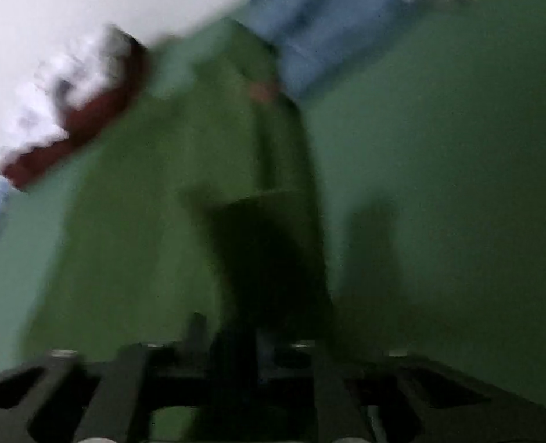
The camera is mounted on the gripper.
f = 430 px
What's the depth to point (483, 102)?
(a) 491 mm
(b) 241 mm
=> b
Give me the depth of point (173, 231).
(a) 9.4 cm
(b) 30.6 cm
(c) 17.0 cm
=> b
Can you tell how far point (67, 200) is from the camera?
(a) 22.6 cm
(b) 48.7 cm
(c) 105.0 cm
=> b
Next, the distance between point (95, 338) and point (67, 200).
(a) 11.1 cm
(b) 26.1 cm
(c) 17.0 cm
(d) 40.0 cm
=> b
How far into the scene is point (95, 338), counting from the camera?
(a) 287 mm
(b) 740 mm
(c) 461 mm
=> a
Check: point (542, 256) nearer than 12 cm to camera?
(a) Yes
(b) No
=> b
